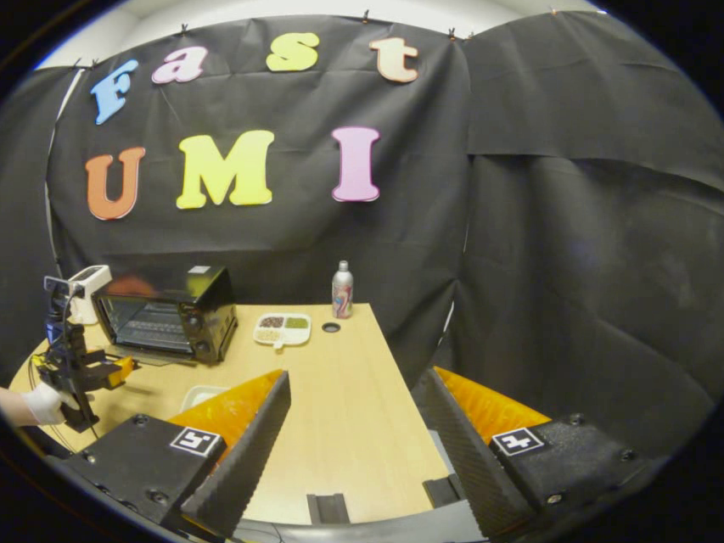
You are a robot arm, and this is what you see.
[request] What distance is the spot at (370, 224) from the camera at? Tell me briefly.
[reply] The spot at (370, 224) appears at a camera distance of 38.0 inches.
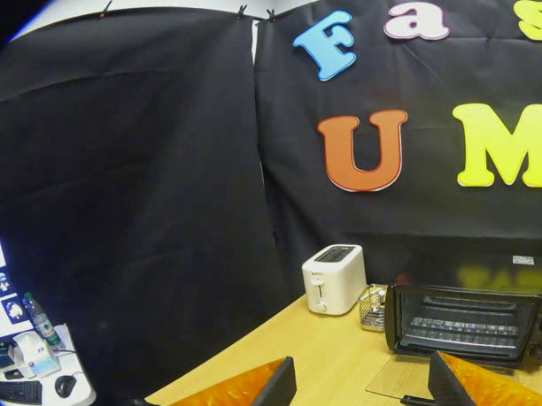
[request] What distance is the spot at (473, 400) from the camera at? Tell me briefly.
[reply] The spot at (473, 400) appears at a camera distance of 2.4 inches.
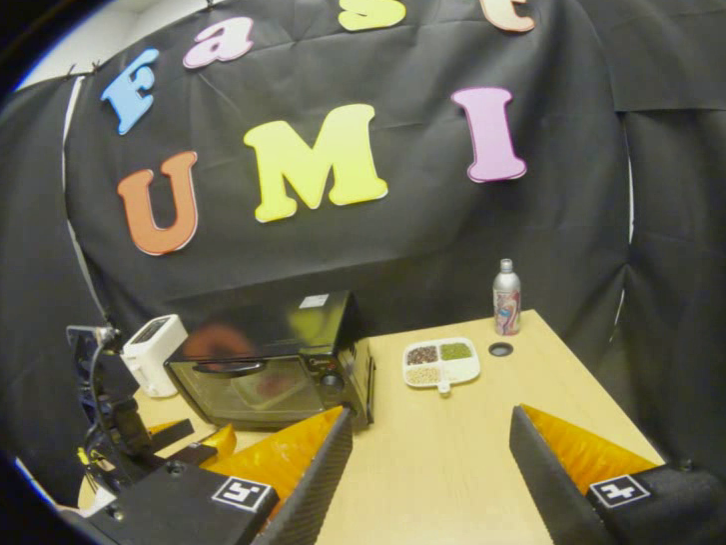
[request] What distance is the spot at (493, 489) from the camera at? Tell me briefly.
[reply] The spot at (493, 489) appears at a camera distance of 12.4 inches.
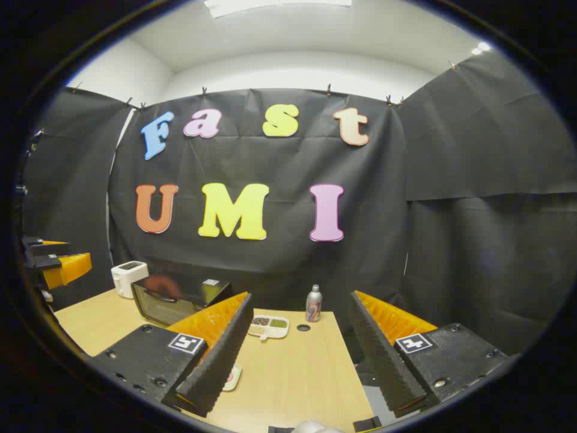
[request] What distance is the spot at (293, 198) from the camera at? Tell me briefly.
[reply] The spot at (293, 198) appears at a camera distance of 36.5 inches.
